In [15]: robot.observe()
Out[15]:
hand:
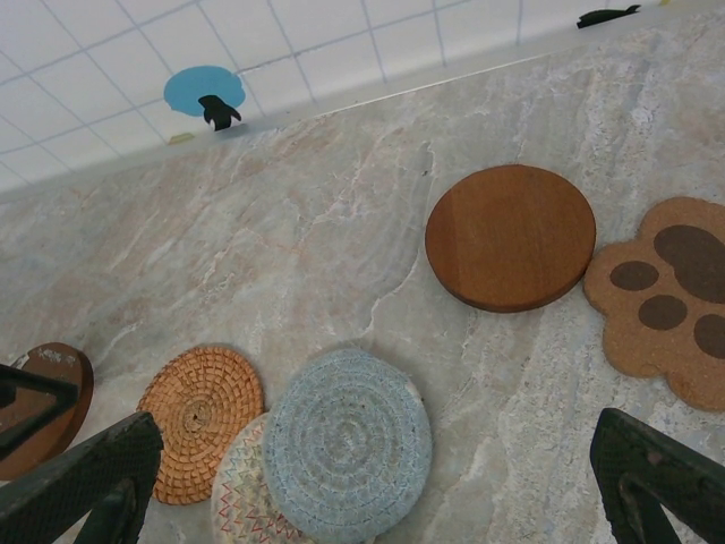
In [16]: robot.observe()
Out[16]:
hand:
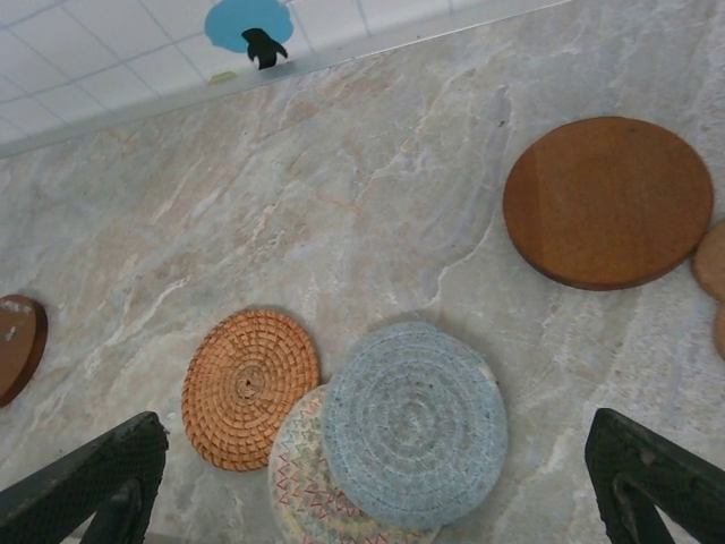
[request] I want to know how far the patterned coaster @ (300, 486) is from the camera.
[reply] approx. 10 inches
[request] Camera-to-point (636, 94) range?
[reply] approx. 11 inches
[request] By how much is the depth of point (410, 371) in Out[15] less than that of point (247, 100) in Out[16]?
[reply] 5 inches
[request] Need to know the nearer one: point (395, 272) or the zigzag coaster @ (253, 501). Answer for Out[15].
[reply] the zigzag coaster @ (253, 501)
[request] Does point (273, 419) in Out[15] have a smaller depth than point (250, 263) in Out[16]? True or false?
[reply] true
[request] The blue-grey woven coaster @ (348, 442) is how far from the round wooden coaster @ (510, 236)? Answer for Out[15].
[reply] approx. 6 inches
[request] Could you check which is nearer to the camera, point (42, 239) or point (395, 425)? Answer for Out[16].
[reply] point (395, 425)
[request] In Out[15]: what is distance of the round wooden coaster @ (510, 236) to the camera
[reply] approx. 11 inches
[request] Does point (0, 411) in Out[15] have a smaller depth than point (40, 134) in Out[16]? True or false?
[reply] true
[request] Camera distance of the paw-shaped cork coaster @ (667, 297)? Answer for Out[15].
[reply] approx. 10 inches
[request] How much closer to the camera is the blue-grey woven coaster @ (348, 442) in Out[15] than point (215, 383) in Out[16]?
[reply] 2 inches
